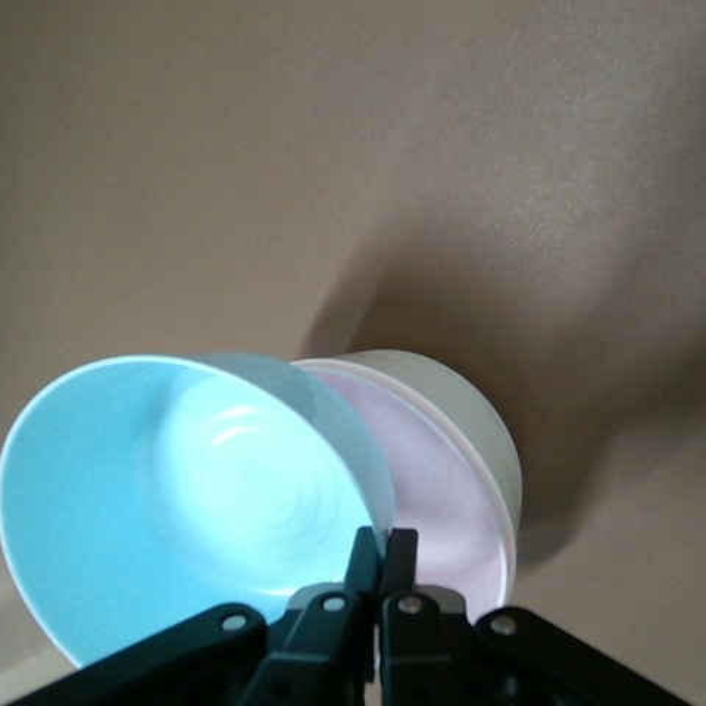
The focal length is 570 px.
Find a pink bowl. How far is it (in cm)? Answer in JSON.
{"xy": [440, 499], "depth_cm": 21.4}
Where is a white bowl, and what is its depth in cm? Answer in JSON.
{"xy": [461, 396], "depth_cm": 20.1}
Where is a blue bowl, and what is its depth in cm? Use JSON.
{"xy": [174, 487], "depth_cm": 20.0}
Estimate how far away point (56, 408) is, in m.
0.16
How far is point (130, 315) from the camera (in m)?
0.30
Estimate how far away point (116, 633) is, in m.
0.18
